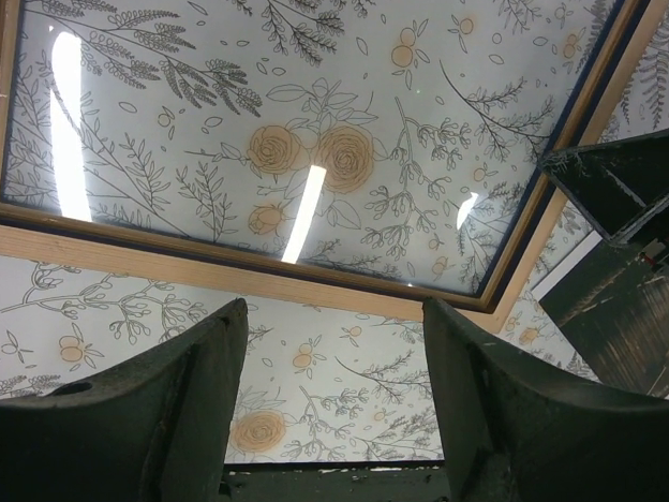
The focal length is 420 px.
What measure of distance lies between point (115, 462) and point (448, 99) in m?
0.246

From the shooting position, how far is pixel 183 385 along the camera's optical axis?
0.087 m

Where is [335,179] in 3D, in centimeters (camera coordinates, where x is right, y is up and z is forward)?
(0.0, 4.2, 24.7)

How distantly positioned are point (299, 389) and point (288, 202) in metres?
0.140

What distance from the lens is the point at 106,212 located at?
0.216m

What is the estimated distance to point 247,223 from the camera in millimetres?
241

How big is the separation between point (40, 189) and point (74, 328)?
7.9 cm

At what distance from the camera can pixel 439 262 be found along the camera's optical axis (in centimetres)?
29.6

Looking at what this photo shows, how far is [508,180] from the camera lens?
0.287 metres

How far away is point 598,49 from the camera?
26.5 cm

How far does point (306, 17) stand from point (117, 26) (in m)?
0.087

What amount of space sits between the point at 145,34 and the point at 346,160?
11.7 centimetres

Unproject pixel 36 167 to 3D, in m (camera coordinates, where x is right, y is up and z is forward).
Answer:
(-0.141, 0.039, 0.198)

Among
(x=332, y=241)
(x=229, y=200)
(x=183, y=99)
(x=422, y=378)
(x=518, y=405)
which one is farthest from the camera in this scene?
(x=422, y=378)

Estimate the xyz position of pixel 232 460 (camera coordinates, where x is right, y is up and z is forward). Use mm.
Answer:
(-75, -154, 307)

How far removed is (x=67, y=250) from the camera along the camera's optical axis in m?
0.201

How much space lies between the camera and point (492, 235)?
30.1cm

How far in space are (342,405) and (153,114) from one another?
238 mm

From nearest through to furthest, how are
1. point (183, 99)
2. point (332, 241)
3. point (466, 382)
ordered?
1. point (466, 382)
2. point (183, 99)
3. point (332, 241)

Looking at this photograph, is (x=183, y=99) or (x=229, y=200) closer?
(x=183, y=99)

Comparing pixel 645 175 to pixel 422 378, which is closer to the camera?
pixel 645 175

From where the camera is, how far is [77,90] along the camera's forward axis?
19.2 cm

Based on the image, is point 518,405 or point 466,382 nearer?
point 518,405
